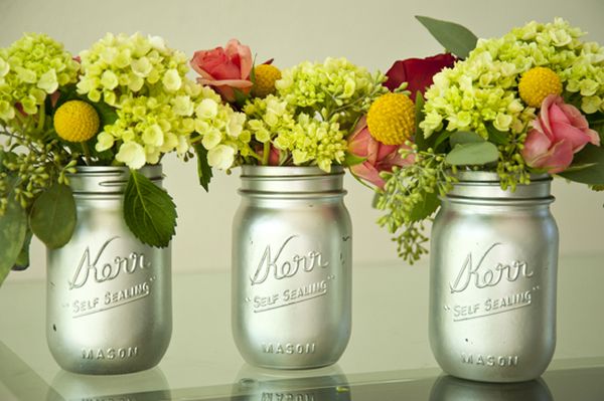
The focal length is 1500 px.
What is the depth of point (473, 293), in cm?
93.4
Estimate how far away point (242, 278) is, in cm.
97.4
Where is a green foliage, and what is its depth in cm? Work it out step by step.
Position in the image: (413, 200)
Edges: (399, 255), (427, 152)
Apparent size = √((427 − 399)² + (255 − 152)²) = 107 px
Physical size ≈ 6.6 cm
Depth = focal length × physical size / apparent size = 1500 × 6.6 / 107 = 92.5 cm
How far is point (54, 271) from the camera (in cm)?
95.6
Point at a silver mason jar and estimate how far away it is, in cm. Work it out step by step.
Position in the image: (493, 280)
Edges: (491, 381), (495, 174)
Apparent size = √((495 − 491)² + (381 − 174)²) = 207 px
Physical size ≈ 12.9 cm
Depth = focal length × physical size / apparent size = 1500 × 12.9 / 207 = 93.5 cm
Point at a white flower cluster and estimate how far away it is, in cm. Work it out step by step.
Position in the image: (150, 99)
Edges: (82, 53), (220, 134)
Apparent size = √((220 − 82)² + (134 − 53)²) = 160 px
Physical size ≈ 9.8 cm
Depth = focal length × physical size / apparent size = 1500 × 9.8 / 160 = 91.9 cm
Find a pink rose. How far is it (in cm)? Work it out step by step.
Position in the image: (557, 136)
Edges: (537, 168), (575, 108)
Apparent size = √((575 − 537)² + (168 − 108)²) = 71 px
Physical size ≈ 4.3 cm
Depth = focal length × physical size / apparent size = 1500 × 4.3 / 71 = 90.8 cm
